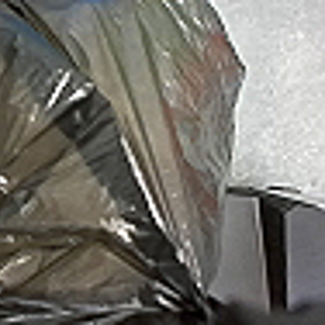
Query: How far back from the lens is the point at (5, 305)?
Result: 0.127 m.
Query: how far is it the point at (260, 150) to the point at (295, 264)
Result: 0.400 m.
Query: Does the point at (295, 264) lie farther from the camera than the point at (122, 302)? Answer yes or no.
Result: Yes.
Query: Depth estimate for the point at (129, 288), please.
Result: 0.128 m.
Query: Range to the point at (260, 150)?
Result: 0.855 m.
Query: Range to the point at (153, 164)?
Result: 0.129 m.
